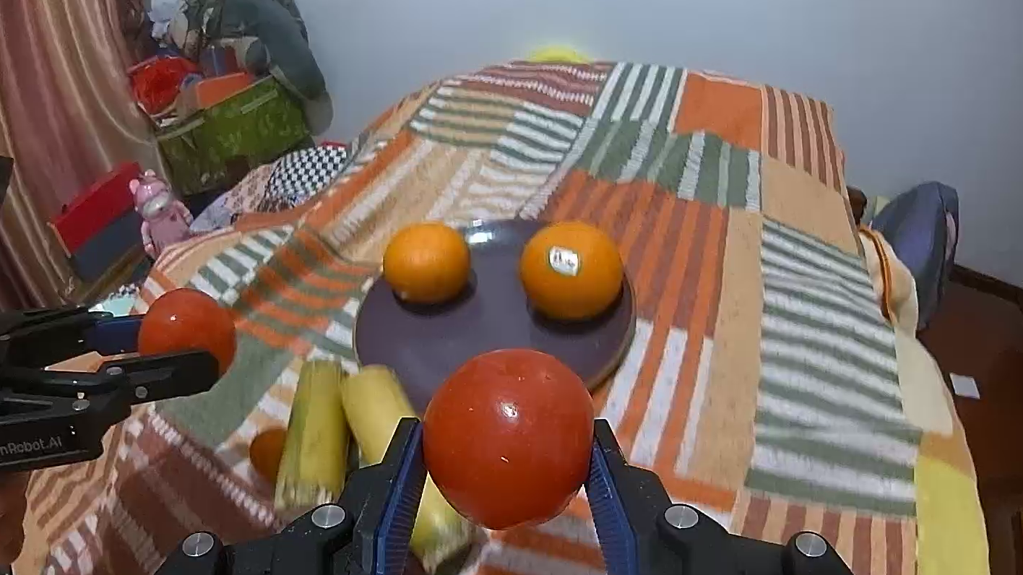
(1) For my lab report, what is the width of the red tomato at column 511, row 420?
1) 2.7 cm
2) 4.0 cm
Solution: 2) 4.0 cm
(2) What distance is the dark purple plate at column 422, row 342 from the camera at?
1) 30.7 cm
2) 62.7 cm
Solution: 1) 30.7 cm
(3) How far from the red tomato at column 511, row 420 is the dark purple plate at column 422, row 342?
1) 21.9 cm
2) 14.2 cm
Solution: 1) 21.9 cm
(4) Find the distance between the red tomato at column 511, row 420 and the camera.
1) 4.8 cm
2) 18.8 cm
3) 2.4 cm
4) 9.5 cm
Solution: 4) 9.5 cm
